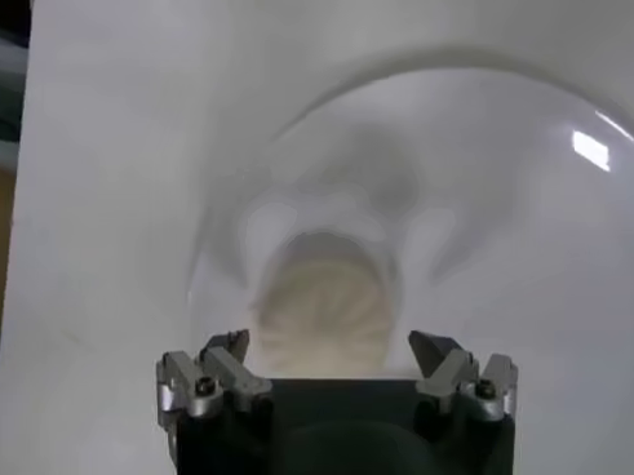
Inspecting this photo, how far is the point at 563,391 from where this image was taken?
0.892 ft

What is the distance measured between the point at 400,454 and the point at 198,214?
193mm

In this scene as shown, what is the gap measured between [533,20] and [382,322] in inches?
8.24

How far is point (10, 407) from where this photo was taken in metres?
0.271

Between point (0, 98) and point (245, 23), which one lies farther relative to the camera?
point (0, 98)

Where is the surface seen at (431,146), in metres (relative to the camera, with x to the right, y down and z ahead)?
(0.068, -0.054, 0.256)

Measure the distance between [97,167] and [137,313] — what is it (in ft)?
0.313

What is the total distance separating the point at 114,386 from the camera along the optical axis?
272 mm

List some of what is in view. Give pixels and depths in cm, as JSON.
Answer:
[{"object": "pleated baozi", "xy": [319, 303], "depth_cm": 25.5}, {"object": "plate", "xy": [564, 260], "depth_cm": 26.8}]

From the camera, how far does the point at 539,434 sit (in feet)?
0.895

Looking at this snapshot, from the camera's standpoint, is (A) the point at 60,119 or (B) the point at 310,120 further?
(A) the point at 60,119

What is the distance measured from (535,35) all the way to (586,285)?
0.159 m

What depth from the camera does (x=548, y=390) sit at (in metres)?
0.272

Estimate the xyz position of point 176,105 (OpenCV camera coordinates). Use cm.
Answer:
(-8.8, -8.2, 26.6)

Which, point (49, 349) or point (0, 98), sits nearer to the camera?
point (49, 349)

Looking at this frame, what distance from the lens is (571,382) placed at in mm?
272

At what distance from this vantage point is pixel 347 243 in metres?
0.263

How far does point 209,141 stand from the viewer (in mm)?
267
